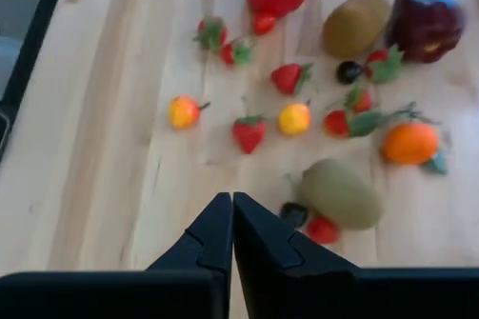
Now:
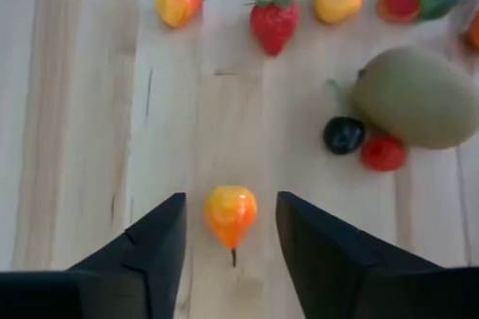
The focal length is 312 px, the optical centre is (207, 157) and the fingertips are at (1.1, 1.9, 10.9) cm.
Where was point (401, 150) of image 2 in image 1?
[332, 230]
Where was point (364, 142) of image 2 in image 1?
[307, 222]
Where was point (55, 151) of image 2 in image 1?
[84, 211]
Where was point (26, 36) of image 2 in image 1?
[73, 127]
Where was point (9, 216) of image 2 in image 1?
[44, 257]
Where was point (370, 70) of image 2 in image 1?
[310, 173]
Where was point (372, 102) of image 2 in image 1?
[312, 194]
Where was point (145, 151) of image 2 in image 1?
[150, 216]
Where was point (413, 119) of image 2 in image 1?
[337, 209]
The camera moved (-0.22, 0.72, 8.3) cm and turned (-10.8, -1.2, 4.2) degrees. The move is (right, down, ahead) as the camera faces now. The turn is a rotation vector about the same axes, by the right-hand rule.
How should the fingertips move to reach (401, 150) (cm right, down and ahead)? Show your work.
Same point in image 1: (332, 230)
Lens distortion: small
Without the rotation = (332, 230) rotated by (10.8, 1.2, -4.2) degrees = (340, 161)
Shift in x = 340 - 401 = -61 px
Pixels from centre = 340 - 207 = 133 px
Depth = (focal length * move right - pixels from centre * move ahead) / shift = (312 * (-0.22) - 133 * 8.3) / (-61) = (-68.64 - 1103.9) / (-61) = -1172.54 / (-61) = 19.2 cm
Right of the camera ~ 12.1 cm
Down from the camera ~ -0.4 cm
From the fingertips = (right, down, depth) - fingertips = (12.1, -0.4, 19.2) - (1.1, 1.9, 10.9) = (11.0, -2.3, 8.3) cm
Between the fingers? no
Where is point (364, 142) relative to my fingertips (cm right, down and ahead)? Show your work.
Same point in image 1: (307, 222)
Lens distortion: small
Without the rotation = (307, 222) rotated by (10.8, 1.2, -4.2) degrees = (315, 155)
Shift in x = 315 - 364 = -49 px
Pixels from centre = 315 - 207 = 108 px
Depth = (focal length * move right - pixels from centre * move ahead) / shift = (312 * (-0.22) - 108 * 8.3) / (-49) = (-68.64 - 896.4) / (-49) = -965.04 / (-49) = 19.7 cm
Right of the camera = (x - centre x) * depth / focal length = (364 - 207) * 19.7 / 312 = 9.9 cm
Down from the camera = (y - centre y) * depth / focal length = (142 - 157) * 19.7 / 312 = -0.9 cm
From the fingertips = (right, down, depth) - fingertips = (9.9, -0.9, 19.7) - (1.1, 1.9, 10.9) = (8.8, -2.8, 8.8) cm
Between the fingers? no
